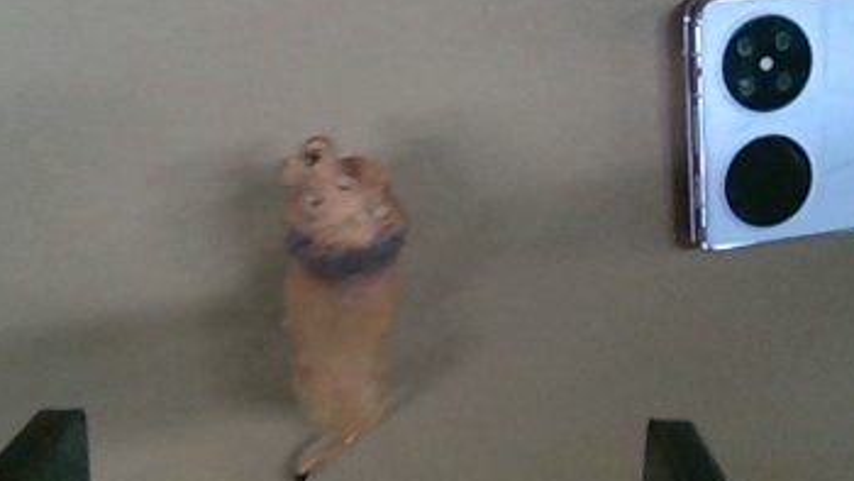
the lion statue at x=335, y=303, width
=> 32 mm
How far away from the viewer does the lion statue at x=335, y=303 sit?
=> 260 mm
